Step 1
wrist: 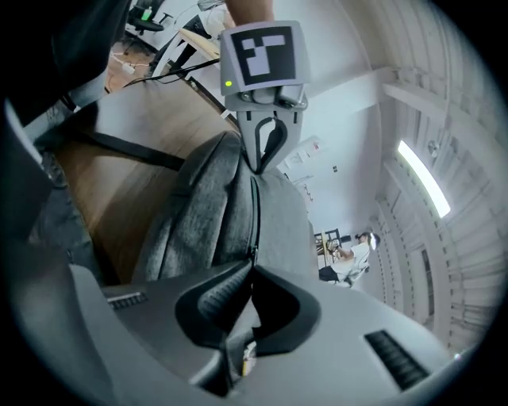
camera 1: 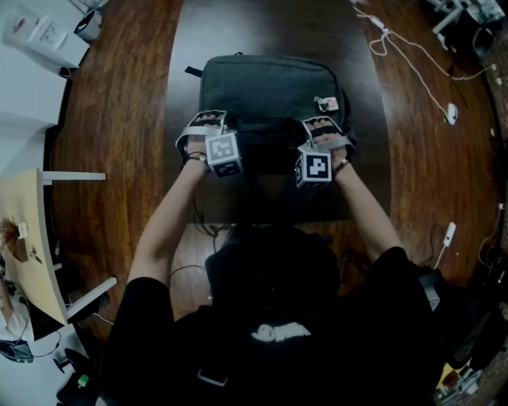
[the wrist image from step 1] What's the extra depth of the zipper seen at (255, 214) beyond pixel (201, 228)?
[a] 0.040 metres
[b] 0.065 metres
a

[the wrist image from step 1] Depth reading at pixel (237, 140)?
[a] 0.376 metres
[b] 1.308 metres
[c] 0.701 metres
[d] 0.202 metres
d

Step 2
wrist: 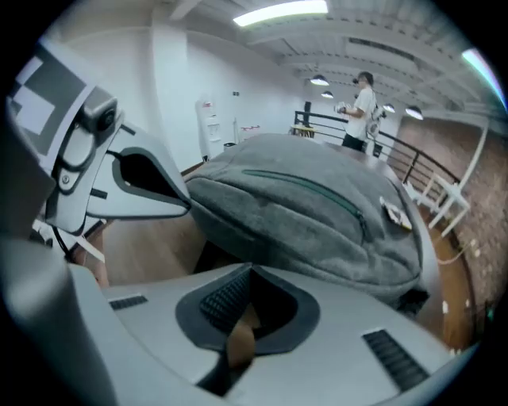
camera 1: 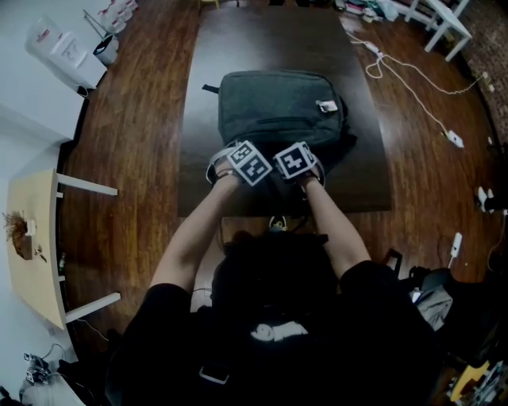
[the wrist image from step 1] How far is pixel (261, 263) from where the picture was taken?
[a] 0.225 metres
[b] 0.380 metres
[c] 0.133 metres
c

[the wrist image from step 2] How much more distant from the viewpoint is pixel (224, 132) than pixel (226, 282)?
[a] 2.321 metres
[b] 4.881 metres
a

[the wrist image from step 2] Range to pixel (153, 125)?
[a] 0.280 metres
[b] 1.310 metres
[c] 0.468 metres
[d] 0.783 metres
b

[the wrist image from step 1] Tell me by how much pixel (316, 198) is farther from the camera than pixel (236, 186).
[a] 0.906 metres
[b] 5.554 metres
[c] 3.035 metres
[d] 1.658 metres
c

